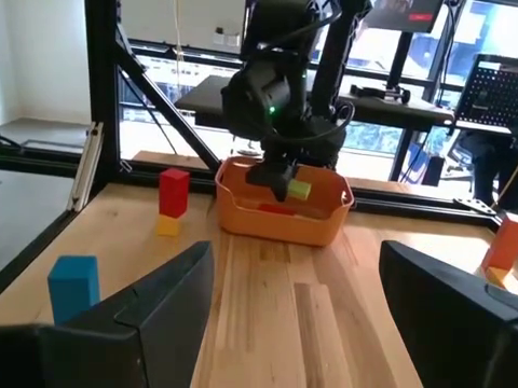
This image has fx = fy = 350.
Operator: width check, the red block at (173, 188) vs 3 inches: is it wider
(yes/no)
Robot: No.
Operator: From the red block at (173, 188), how far is the blue block at (72, 278), in inches? Round it.
Robot: My estimate is 9 inches.
Operator: Quick one: depth of the blue block at (72, 278), in inches? Round it.
Robot: It's 11 inches away.
Operator: Please tell me the depth of the red block at (173, 188) as seen from the camera. I need it in inches. Round it.
Robot: Roughly 19 inches from the viewpoint.
